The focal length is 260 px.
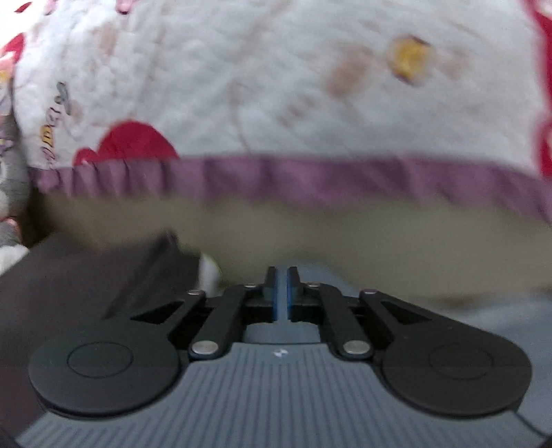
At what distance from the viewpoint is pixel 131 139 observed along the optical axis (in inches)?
10.65

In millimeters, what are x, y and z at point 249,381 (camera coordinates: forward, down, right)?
(48, 37, -7)

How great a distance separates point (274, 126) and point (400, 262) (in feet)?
0.675

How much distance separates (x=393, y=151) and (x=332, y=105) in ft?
0.228

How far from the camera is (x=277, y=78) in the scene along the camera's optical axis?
217 millimetres

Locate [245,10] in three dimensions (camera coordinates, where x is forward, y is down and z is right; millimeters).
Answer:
(192, -202, -34)

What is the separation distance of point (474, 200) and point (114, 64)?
0.433 meters

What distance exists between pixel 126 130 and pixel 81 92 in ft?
0.354

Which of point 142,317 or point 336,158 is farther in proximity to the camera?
point 336,158

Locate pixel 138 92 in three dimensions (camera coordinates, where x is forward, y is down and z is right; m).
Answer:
(0.241, -0.142, -0.164)

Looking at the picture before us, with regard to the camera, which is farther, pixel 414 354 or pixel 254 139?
pixel 254 139

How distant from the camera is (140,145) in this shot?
0.902 ft

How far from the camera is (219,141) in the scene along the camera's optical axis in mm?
260

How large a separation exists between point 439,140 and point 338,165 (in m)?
0.102

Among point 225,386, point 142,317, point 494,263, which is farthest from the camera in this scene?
point 494,263

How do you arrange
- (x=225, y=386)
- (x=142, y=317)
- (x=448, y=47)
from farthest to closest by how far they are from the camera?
(x=448, y=47) > (x=142, y=317) > (x=225, y=386)

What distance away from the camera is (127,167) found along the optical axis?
0.959ft

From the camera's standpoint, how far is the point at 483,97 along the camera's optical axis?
0.509 ft

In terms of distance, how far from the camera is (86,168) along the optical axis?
0.968ft

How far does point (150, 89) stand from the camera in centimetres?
23.9

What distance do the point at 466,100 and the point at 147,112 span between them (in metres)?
0.331

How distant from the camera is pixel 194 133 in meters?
0.261

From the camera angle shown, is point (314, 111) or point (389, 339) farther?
point (314, 111)
